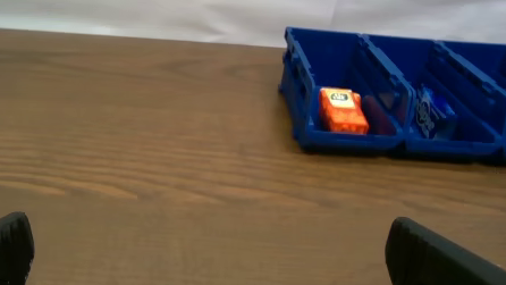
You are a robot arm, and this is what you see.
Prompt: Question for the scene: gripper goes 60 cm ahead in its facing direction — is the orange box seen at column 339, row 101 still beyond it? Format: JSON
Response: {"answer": false}

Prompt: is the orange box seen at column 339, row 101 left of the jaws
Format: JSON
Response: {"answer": false}

